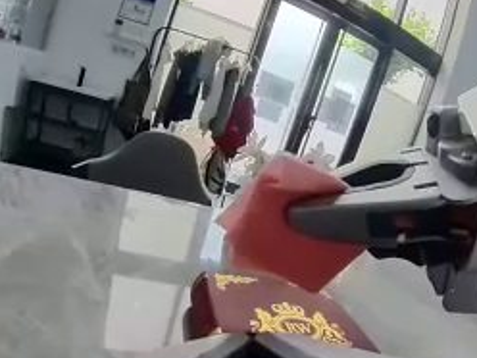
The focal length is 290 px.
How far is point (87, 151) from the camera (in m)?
2.520
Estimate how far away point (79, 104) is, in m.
2.394
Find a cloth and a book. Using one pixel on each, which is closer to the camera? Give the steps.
Cloth: at (281, 226), depth ~ 21.3 cm
Book: at (281, 324), depth ~ 25.1 cm
Comparison: 21.3 < 25.1
Closer: cloth
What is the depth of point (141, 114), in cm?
252.7
